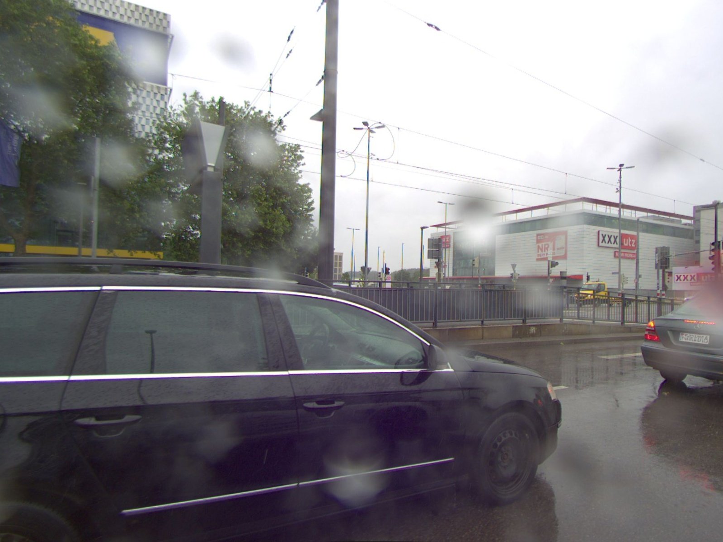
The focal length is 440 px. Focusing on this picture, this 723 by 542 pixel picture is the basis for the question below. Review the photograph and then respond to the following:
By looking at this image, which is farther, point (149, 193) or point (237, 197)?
point (237, 197)

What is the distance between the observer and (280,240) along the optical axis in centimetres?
3634

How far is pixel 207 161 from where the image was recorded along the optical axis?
783 centimetres

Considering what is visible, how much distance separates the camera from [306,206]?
130 ft

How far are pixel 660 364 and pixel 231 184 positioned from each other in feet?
112

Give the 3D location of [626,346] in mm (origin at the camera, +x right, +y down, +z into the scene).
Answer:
(3945, 1079, 6459)

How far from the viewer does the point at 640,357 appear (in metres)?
6.34

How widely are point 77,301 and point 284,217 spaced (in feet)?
115

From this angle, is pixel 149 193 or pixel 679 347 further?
pixel 149 193

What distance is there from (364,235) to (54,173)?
71.4 feet

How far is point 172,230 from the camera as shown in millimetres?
34534

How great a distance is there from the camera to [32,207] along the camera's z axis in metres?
35.8

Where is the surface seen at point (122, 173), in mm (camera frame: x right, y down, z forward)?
(-14990, -5894, 28563)

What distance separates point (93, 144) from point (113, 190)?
2724cm

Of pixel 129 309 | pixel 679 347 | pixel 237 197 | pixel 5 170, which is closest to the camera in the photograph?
pixel 129 309

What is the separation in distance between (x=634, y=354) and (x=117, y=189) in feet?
109

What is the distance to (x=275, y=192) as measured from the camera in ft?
123

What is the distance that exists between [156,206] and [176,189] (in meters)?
2.62

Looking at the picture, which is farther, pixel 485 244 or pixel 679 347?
pixel 485 244

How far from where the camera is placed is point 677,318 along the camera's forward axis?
595cm

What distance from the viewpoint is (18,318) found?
188cm

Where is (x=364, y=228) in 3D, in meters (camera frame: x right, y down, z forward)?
(0.27, -3.28, 36.02)

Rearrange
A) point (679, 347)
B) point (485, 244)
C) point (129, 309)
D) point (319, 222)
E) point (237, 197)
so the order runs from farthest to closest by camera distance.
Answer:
point (237, 197) → point (485, 244) → point (319, 222) → point (679, 347) → point (129, 309)
